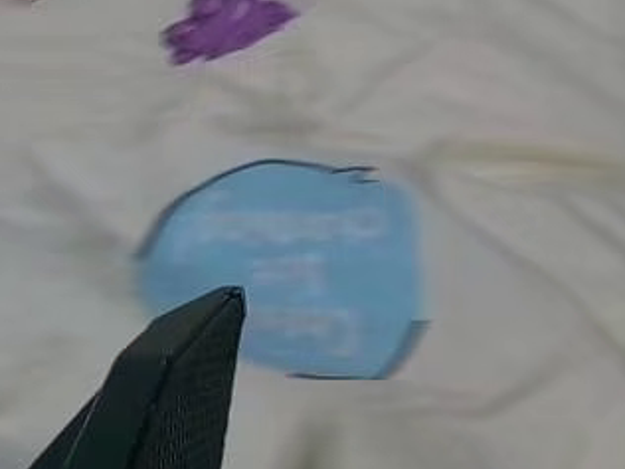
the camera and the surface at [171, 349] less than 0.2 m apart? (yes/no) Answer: Yes
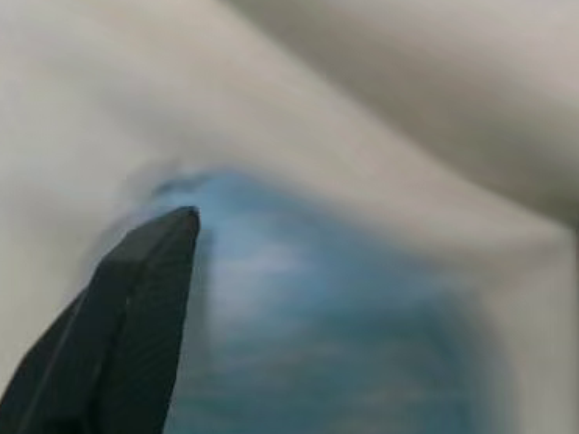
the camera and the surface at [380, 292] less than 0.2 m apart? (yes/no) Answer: Yes
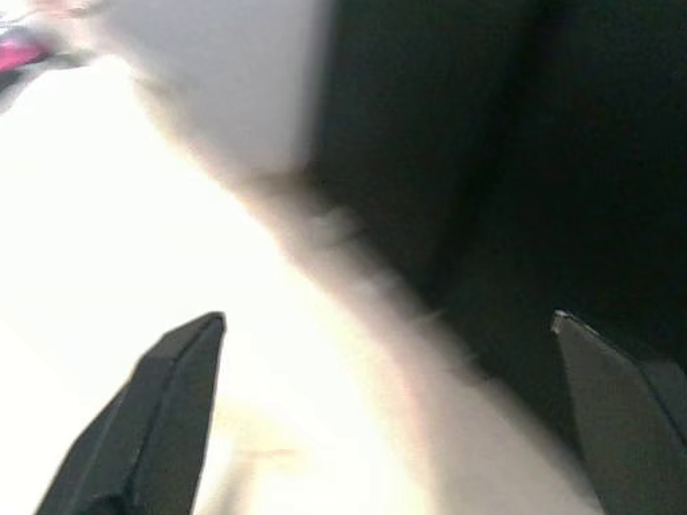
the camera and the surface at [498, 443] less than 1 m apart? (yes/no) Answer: Yes
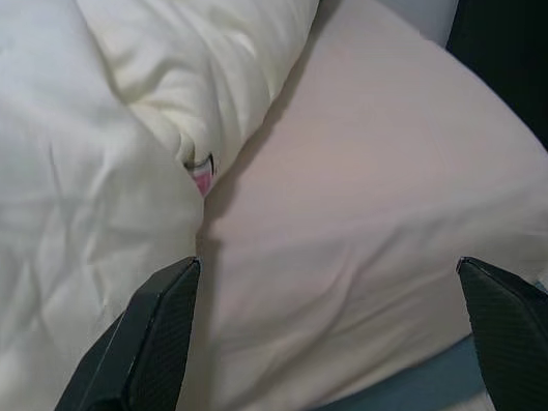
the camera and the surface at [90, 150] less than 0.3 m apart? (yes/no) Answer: Yes
